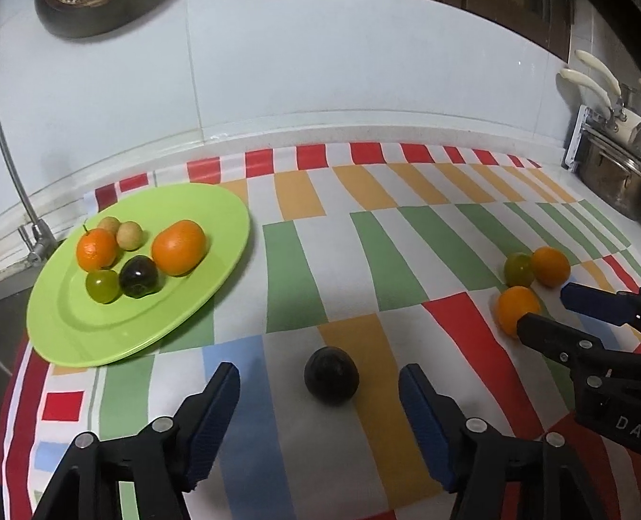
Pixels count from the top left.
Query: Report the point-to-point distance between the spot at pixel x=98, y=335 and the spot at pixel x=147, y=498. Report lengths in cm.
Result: 15.4 cm
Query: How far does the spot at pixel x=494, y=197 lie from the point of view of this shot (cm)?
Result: 30.5 cm
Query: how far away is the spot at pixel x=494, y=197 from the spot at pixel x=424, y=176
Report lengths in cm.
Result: 9.2 cm
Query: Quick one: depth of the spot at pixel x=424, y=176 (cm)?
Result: 33.3 cm
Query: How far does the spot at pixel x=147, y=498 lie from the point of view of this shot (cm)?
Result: 3.9 cm
